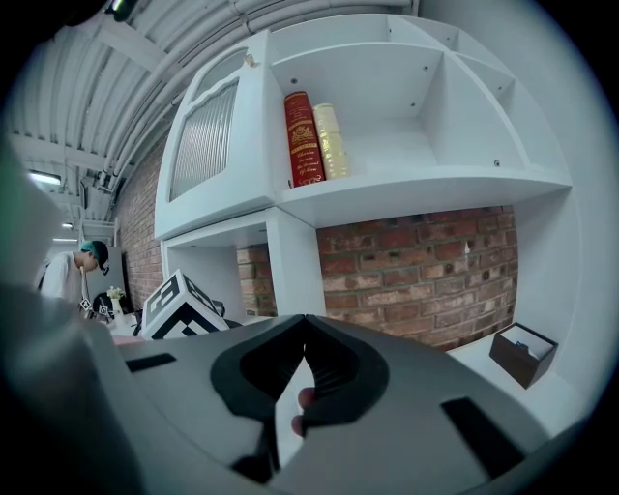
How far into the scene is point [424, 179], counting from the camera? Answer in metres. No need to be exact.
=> 0.12 m.
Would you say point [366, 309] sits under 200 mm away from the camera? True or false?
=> False.
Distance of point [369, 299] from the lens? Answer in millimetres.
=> 412 mm.
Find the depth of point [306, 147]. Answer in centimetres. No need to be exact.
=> 22 cm.
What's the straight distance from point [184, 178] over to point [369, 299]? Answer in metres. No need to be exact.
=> 0.54 m.
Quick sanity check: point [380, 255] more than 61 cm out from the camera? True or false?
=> False.
